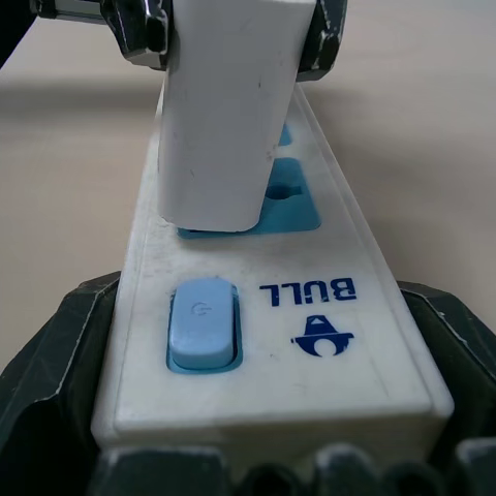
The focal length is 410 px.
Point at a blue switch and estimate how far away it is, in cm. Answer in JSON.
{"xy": [200, 333], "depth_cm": 6.7}
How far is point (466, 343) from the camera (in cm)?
6.5
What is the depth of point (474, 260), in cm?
13.6
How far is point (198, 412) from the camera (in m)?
0.06
